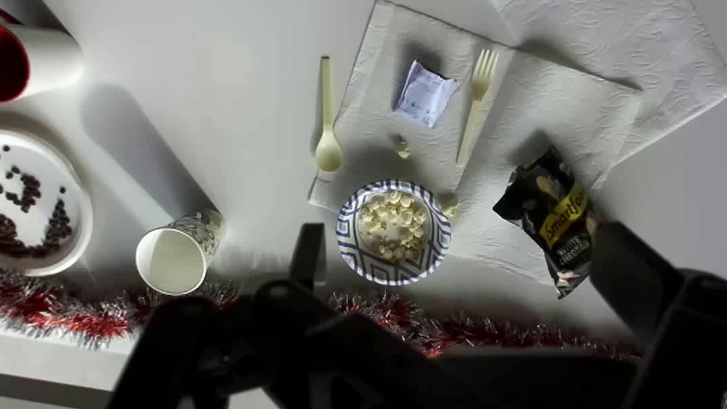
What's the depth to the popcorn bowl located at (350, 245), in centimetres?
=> It's 66.5cm away.
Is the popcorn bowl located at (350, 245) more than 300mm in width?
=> nope
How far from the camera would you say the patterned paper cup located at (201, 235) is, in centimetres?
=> 62.1cm, roughly.
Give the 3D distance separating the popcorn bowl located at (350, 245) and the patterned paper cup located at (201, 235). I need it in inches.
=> I get 7.5in.
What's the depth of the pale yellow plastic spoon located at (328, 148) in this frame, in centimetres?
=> About 65.7cm from the camera.
